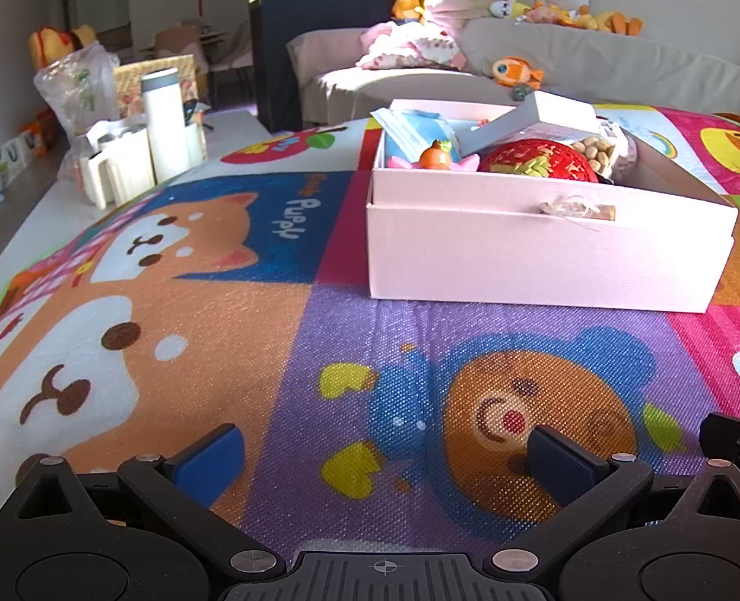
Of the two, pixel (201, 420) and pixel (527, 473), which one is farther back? pixel (201, 420)
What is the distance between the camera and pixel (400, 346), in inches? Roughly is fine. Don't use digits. eight inches
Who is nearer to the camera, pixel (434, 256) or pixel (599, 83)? pixel (434, 256)
